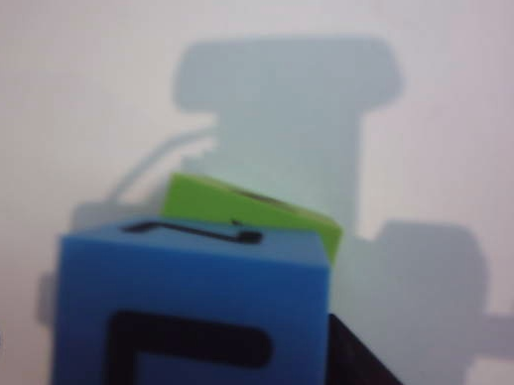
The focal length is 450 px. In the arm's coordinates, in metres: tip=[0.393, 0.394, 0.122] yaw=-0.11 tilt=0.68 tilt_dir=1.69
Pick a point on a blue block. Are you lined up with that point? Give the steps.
Blue block: at (188, 317)
Going straight down, the gripper lands at: (160, 331)
Gap right in the image ≈ 0.009 m
Gap up in the image ≈ 0.006 m
Image right, in the arm's axes = (cos(yaw), sin(yaw)) = (cos(-0.11), sin(-0.11)) = (0.994, -0.110)
Image up, in the arm's axes = (-sin(yaw), cos(yaw)) = (0.110, 0.994)
Move = gap right × image right + gap up × image up = 0.009 × (0.994, -0.110) + 0.006 × (0.110, 0.994) = (0.010, 0.005) m
Goal = tip + move = (0.393, 0.394) + (0.010, 0.005) = (0.403, 0.399) m
Distance to move = √(0.010² + 0.005²) = 0.011 m
Lined up (within 0.02 m)? 0.011 < 0.02, so yes
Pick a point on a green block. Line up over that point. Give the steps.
Green block: at (256, 210)
Going straight down, the gripper lands at: (160, 331)
Gap right in the image ≈ 0.018 m
Gap up in the image ≈ 0.025 m
Image right, in the arm's axes = (cos(yaw), sin(yaw)) = (cos(-0.11), sin(-0.11)) = (0.994, -0.110)
Image up, in the arm's axes = (-sin(yaw), cos(yaw)) = (0.110, 0.994)
Move = gap right × image right + gap up × image up = 0.018 × (0.994, -0.110) + 0.025 × (0.110, 0.994) = (0.021, 0.023) m
Goal = tip + move = (0.393, 0.394) + (0.021, 0.023) = (0.414, 0.417) m
Distance to move = √(0.021² + 0.023²) = 0.031 m
Lined up to begin with (within 0.02 m)? 0.031 ≥ 0.02, so no
